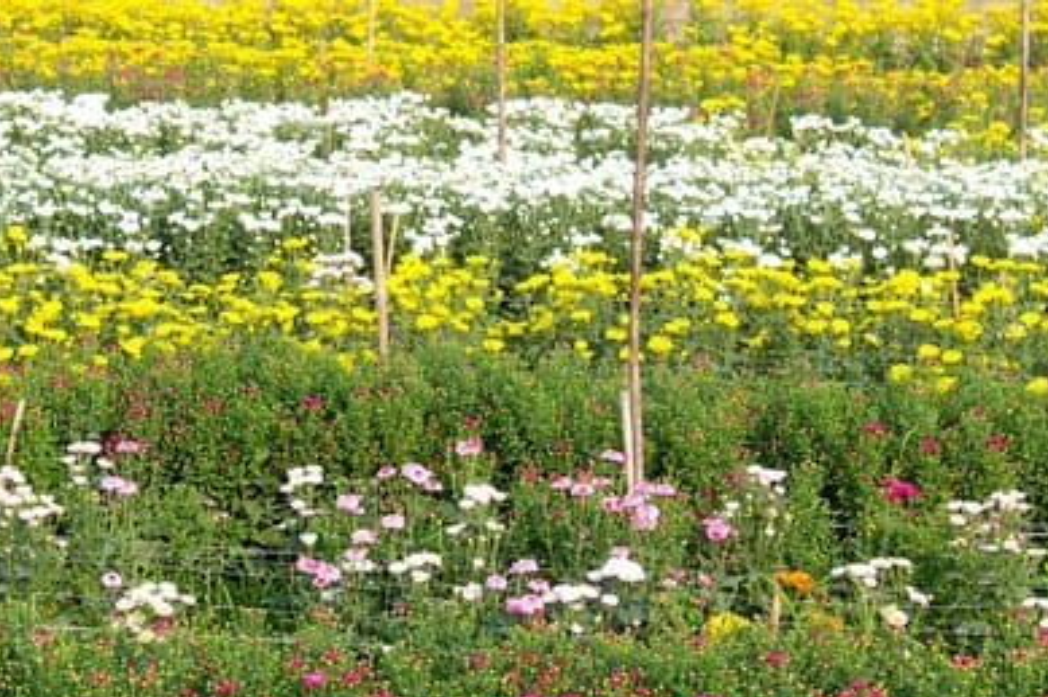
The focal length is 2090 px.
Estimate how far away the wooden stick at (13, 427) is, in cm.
691.2
